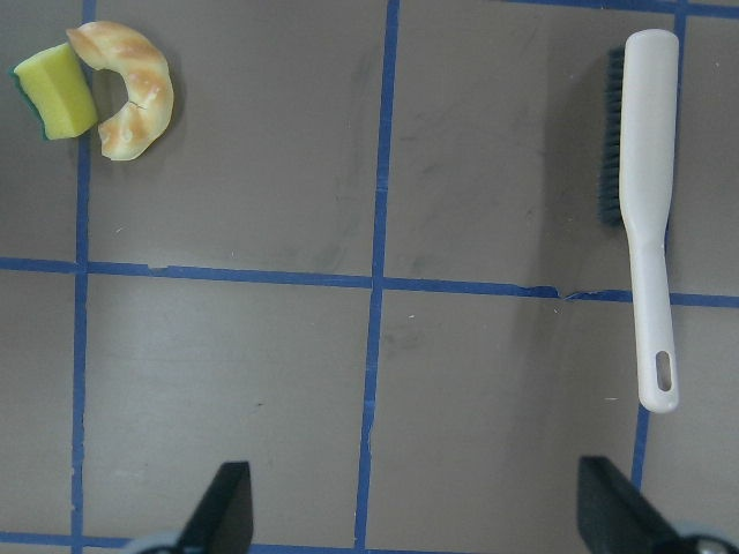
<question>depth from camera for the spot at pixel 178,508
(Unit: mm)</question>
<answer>462 mm.</answer>
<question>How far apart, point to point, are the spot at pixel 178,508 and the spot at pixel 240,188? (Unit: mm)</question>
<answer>282 mm.</answer>
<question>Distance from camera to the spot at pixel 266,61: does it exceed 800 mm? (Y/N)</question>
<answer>N.</answer>
